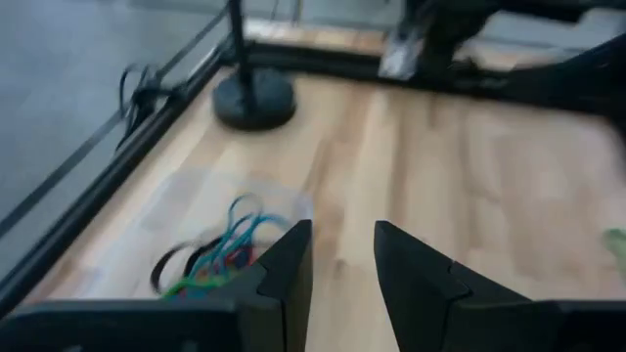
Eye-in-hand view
To get the black strip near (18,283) more centred, should the arm rotate the camera a bit right? no
If the wrist camera were remounted upside down, on which side of the gripper would the black strip show up in its photos, left or right? right
